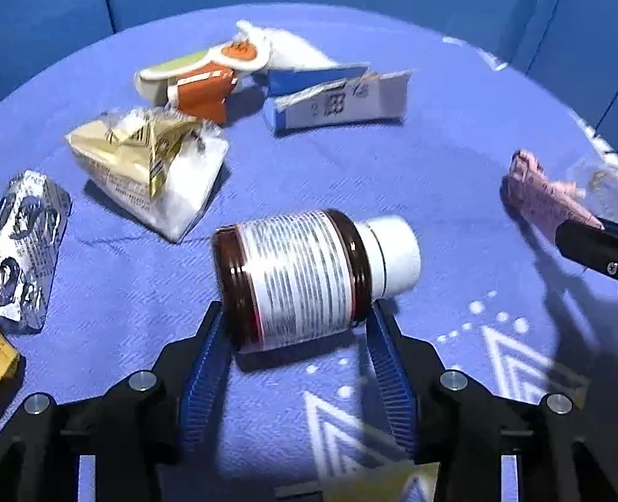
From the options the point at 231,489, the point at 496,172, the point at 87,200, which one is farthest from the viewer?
the point at 496,172

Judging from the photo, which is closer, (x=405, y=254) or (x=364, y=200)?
(x=405, y=254)

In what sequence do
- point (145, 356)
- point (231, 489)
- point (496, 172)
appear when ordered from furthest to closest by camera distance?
point (496, 172)
point (145, 356)
point (231, 489)

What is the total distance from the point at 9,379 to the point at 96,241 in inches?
3.11

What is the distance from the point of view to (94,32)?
11.33 inches

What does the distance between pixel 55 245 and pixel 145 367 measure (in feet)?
0.25

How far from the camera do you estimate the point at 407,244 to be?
122 mm

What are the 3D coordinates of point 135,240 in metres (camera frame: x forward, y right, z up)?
(0.155, -0.079, 0.004)

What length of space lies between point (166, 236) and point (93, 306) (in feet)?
0.15

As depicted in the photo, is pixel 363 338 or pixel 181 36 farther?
pixel 181 36

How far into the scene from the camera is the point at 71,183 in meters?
0.17

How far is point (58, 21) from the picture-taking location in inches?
9.74

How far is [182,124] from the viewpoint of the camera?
157 mm

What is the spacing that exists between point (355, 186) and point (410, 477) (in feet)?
0.45

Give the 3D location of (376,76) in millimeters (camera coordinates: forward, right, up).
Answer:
(188, 38, 97)

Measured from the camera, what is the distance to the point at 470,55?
280 millimetres

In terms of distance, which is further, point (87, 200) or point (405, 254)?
point (87, 200)

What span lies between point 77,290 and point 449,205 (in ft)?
0.61

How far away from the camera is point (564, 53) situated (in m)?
1.00

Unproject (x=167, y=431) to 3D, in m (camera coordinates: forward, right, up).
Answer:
(0.067, -0.029, -0.039)

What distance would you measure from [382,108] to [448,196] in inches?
2.54

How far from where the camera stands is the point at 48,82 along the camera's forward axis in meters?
0.22

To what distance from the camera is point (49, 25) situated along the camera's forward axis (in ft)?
0.80
